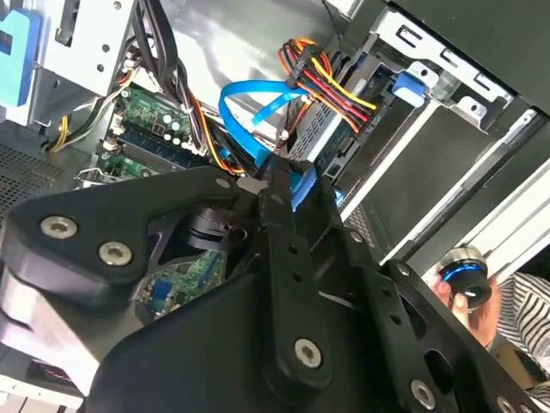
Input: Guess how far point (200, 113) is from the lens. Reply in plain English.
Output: Roughly 27.2 cm.
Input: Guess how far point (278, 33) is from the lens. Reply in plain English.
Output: Roughly 30.3 cm.
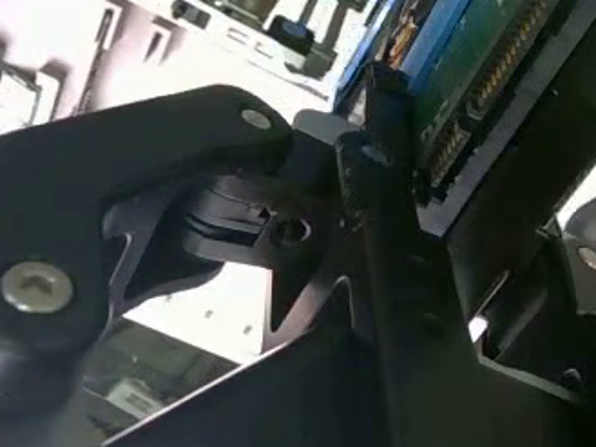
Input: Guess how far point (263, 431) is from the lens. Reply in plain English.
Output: Roughly 7.1 cm.
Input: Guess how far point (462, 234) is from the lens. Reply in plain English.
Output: Roughly 12.1 cm.
